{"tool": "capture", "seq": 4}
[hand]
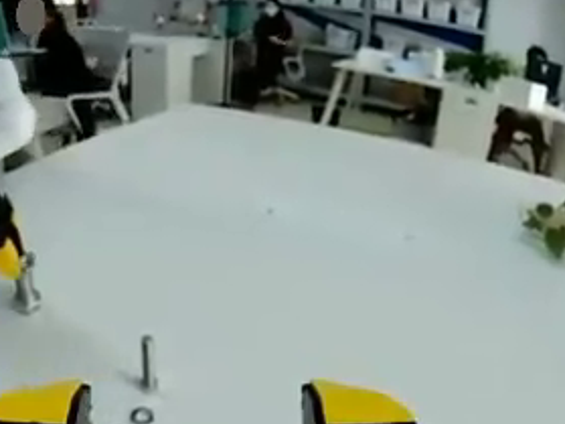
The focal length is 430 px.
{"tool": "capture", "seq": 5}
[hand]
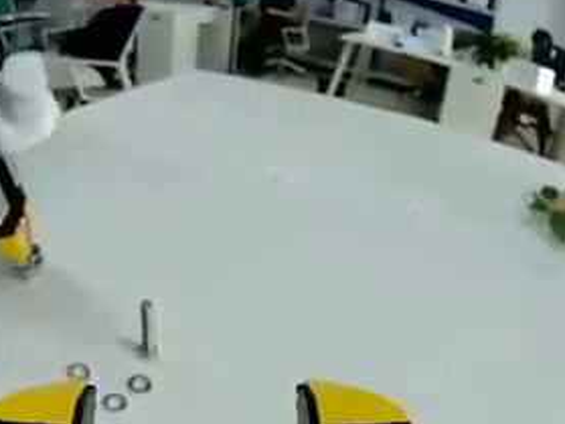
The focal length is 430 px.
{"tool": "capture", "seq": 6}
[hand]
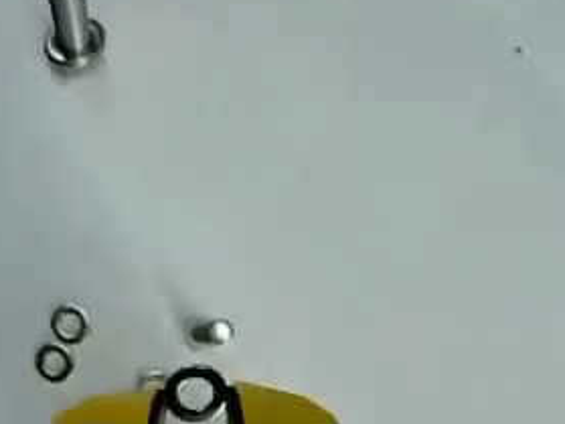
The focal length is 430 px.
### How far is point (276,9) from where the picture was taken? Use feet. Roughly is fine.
1 ft.

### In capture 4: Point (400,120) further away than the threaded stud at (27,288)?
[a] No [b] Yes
[b]

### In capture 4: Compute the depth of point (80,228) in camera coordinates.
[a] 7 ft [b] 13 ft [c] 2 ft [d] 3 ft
[c]

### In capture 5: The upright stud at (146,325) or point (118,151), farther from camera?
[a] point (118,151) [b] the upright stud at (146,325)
[a]

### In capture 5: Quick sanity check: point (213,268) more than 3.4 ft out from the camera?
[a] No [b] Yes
[a]

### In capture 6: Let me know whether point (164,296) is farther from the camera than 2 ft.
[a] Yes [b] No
[b]

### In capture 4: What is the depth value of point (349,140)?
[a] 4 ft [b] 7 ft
[a]

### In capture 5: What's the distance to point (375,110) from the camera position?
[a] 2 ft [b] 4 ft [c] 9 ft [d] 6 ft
[b]

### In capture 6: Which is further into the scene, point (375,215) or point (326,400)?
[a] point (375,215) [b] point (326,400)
[a]

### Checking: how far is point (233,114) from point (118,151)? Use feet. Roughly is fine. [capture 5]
1 ft.

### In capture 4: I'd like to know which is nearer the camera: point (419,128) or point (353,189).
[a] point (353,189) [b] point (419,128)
[a]

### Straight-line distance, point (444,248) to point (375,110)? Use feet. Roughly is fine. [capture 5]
2 ft.

